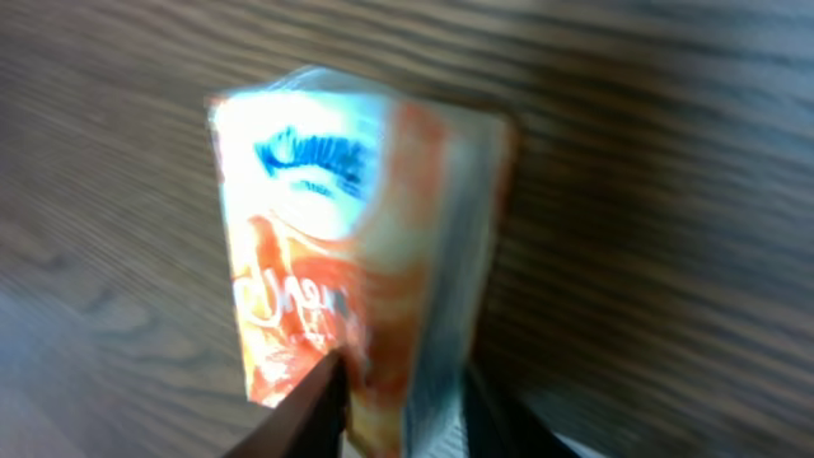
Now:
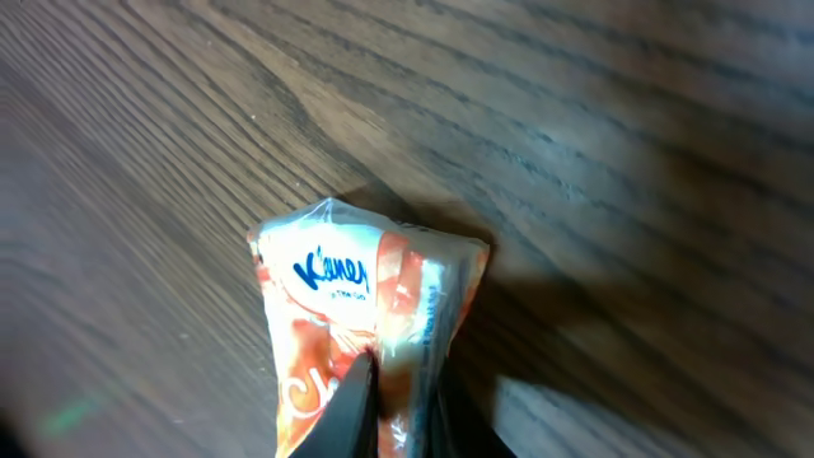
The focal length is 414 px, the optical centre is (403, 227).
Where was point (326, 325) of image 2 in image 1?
moved
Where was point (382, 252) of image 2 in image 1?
moved
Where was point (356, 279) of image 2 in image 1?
moved
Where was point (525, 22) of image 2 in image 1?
out of view
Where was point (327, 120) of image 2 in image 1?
out of view
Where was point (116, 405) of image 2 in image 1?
out of view
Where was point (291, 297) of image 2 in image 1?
moved
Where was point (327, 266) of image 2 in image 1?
moved
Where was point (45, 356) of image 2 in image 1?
out of view
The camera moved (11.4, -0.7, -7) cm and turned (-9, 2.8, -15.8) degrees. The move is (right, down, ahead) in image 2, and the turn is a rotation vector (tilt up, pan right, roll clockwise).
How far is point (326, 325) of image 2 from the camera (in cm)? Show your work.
In image 1: it moved, so can't triangulate
Depth by eye ≈ 9.7 cm
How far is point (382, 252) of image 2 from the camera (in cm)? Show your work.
In image 1: it moved, so can't triangulate
Depth by eye ≈ 8.5 cm
